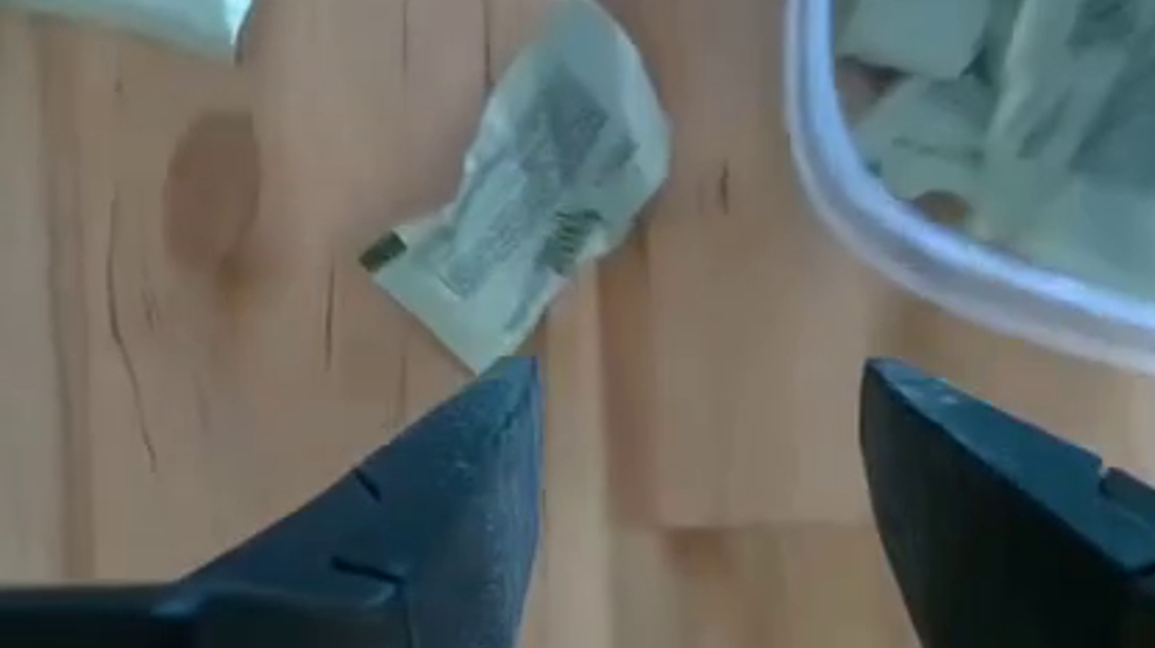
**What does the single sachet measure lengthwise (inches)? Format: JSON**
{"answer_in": 2.3}

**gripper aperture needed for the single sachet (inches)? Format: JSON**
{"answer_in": 1.2}

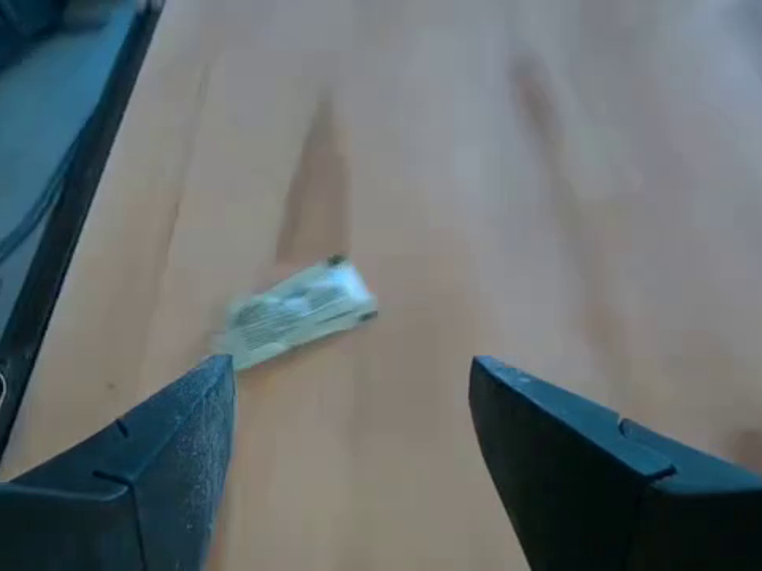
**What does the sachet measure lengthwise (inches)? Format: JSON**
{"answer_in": 2.6}

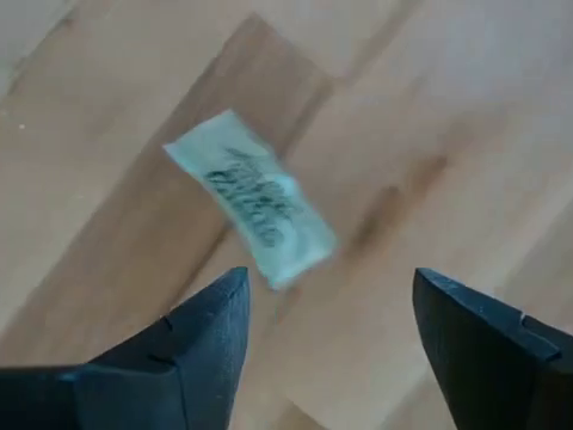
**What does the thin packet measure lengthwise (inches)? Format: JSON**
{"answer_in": 2.5}

